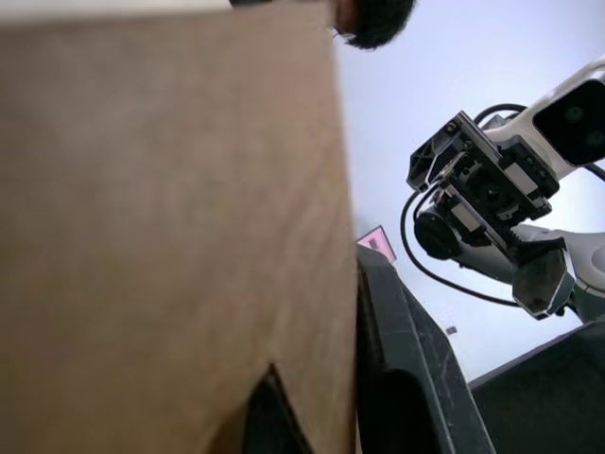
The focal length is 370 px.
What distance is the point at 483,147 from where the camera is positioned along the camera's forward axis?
21.6cm

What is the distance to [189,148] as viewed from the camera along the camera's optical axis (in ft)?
0.191

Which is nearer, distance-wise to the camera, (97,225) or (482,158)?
(97,225)

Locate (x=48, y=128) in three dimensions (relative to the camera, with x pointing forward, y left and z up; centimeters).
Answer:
(4.5, 3.1, 1.2)

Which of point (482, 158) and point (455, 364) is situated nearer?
point (455, 364)

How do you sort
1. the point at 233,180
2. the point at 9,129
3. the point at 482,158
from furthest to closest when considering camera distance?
the point at 482,158 > the point at 233,180 > the point at 9,129

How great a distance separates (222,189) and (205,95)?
0.055 ft

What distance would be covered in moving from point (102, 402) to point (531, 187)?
228 millimetres

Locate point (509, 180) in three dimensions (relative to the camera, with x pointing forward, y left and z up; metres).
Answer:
(0.212, -0.120, 0.027)

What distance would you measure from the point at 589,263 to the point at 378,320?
341mm

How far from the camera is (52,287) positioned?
4.4cm

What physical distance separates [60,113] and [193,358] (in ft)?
0.119

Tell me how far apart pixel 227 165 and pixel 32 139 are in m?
0.027

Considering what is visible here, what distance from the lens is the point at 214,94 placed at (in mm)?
64

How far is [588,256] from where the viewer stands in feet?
1.040

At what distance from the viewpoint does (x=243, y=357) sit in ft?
0.175

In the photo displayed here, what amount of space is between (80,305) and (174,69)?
0.126 feet

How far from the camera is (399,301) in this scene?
70 millimetres

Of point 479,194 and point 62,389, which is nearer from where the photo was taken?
point 62,389

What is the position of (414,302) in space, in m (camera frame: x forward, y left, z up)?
(0.072, -0.022, -0.015)

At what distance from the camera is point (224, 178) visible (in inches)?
2.43

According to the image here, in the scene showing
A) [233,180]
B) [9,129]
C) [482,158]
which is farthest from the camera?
[482,158]

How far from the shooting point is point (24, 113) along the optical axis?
0.043 metres
